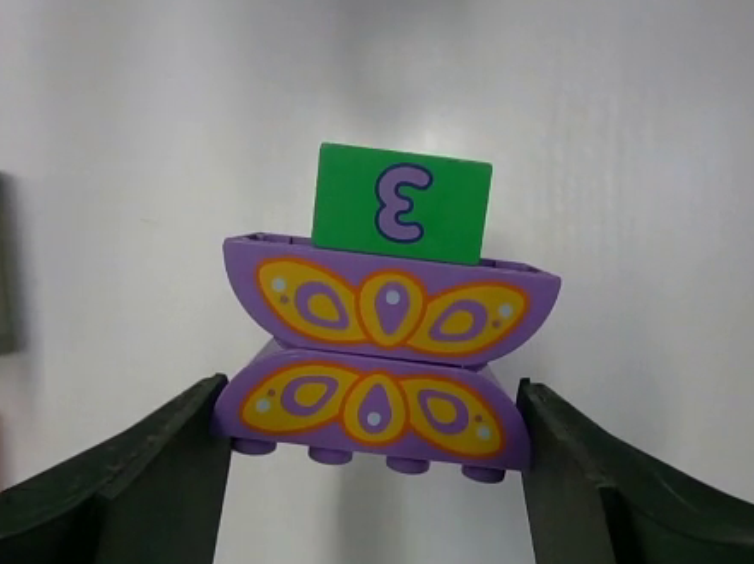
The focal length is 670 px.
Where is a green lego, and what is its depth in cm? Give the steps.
Location: (390, 202)
Edges: (316, 194), (484, 214)
Size in the image = sqrt((484 - 316)**2 + (214 - 194)**2) = 169 px
Real size ~ 3.1 cm
Distance = focal length * real size / size in the image = 670 * 3.1 / 169 = 12.3 cm
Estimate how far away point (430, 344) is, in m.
0.13
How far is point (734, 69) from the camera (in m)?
0.23
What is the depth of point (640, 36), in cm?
23.7
